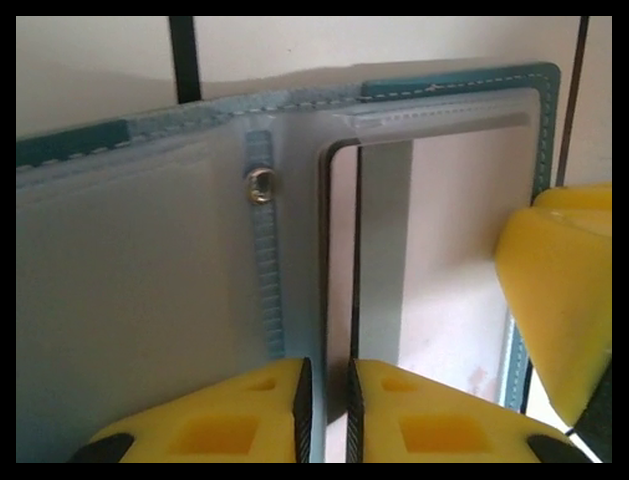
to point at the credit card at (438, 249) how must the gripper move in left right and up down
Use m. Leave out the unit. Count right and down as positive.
[0.022, -0.018]

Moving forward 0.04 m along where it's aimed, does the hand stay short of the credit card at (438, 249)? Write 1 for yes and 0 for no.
0

